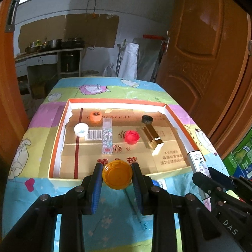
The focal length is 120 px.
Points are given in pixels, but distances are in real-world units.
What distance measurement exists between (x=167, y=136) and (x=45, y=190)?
0.291m

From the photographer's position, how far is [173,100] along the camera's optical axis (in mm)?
516

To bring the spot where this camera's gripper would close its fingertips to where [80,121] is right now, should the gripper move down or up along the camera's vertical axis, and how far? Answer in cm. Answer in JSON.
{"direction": "up", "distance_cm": 5.8}

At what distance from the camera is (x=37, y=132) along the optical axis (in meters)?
0.221

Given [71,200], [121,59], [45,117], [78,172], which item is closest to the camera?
[71,200]

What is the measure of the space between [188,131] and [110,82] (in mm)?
393

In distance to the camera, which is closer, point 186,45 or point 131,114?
point 131,114

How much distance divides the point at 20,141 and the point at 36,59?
1.620 m

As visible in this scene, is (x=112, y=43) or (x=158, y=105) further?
(x=112, y=43)

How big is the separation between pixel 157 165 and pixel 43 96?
1.930 meters

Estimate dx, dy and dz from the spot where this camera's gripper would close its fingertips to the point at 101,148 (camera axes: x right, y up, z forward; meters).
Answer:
(-0.038, 0.001, 0.099)

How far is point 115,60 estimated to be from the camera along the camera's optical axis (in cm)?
192.0

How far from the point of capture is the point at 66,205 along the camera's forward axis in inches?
2.06

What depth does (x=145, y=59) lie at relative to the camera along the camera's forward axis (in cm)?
156.3

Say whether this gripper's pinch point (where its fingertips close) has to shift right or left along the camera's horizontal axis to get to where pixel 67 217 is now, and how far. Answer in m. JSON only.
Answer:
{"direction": "left", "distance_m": 0.022}

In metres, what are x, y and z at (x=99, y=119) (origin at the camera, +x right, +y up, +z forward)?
(-0.064, 0.017, 0.288)

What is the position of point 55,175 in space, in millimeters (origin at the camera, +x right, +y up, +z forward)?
(-111, -77, 151)

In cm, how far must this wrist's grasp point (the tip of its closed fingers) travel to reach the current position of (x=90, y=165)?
8.9

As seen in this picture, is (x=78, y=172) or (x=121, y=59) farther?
(x=121, y=59)

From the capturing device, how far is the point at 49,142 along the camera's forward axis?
209 millimetres

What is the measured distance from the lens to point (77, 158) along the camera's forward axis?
199 millimetres

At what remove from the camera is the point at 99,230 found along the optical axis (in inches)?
4.52

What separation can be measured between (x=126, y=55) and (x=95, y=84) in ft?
3.616

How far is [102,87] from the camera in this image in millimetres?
465

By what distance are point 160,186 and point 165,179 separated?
0.063 ft

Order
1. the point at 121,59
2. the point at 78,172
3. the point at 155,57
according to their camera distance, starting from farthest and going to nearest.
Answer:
1. the point at 121,59
2. the point at 155,57
3. the point at 78,172

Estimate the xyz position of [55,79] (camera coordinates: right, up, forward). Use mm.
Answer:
(-1038, 718, 1476)
